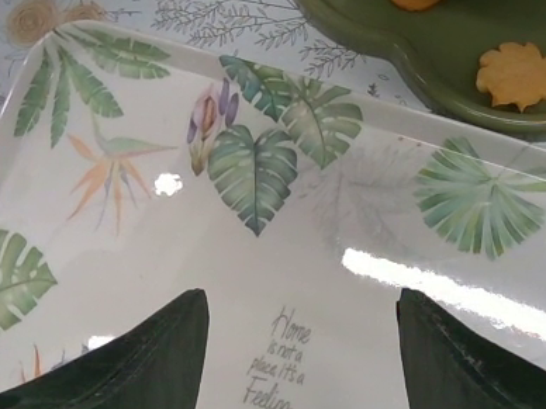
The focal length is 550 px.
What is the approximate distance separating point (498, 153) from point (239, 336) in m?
0.18

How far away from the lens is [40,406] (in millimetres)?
74

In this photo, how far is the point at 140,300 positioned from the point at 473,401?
0.28 m

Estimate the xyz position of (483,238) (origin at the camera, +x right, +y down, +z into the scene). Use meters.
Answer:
(0.115, 0.018, 0.294)

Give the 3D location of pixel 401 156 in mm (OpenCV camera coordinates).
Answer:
(74, -27, 315)

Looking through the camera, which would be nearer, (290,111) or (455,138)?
(455,138)

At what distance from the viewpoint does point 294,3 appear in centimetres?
36.0

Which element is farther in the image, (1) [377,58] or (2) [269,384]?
(1) [377,58]

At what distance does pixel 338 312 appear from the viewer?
0.996 ft

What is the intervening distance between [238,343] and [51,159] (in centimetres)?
17.8

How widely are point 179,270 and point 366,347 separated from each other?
0.12 metres

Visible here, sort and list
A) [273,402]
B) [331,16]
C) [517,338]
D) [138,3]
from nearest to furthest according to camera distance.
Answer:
[517,338], [273,402], [331,16], [138,3]

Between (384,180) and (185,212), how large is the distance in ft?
0.40

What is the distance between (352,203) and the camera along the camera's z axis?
0.32 meters

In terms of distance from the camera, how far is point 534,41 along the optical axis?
30.9 centimetres

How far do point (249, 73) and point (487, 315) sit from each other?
19.6cm

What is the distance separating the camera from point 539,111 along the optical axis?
29.5cm

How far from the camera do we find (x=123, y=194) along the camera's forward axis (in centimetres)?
35.4

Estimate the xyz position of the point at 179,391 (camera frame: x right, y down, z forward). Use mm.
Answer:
(-20, 40, 116)

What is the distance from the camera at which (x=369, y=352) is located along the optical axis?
0.29 meters

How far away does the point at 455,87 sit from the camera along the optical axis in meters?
0.31

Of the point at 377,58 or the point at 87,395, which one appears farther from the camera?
the point at 377,58

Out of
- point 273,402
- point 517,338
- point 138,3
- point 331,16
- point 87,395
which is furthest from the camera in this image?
point 138,3
